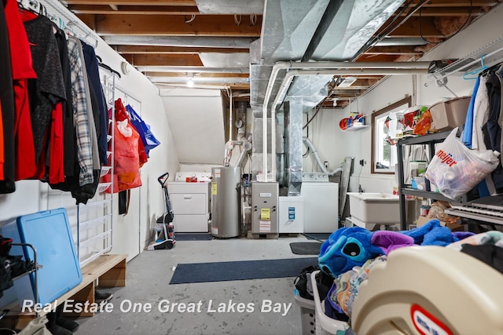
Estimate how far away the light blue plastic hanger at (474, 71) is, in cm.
191.5
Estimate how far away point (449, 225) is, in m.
1.68
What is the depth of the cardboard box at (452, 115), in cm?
167.4
